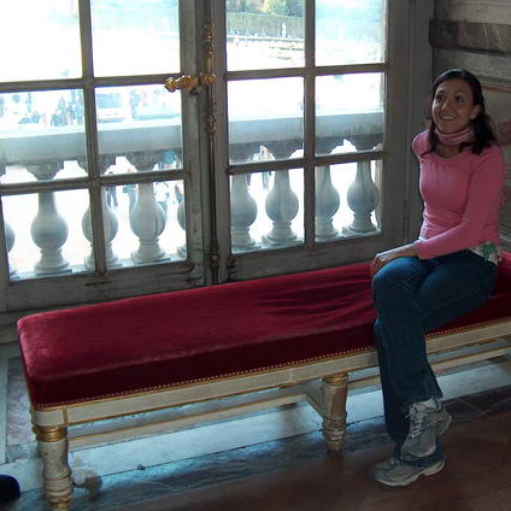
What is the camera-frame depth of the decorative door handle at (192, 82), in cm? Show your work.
Opposite edges: (163, 86), (215, 79)
True size across the line of sight ≈ 24.7 cm
Size in the image = √((215 − 163)² + (86 − 79)²) = 52 px
Focal length ≈ 770 px
Distance from the camera = focal length × true size ÷ size in the image = 770 × 24.7 ÷ 52 = 365.8 cm
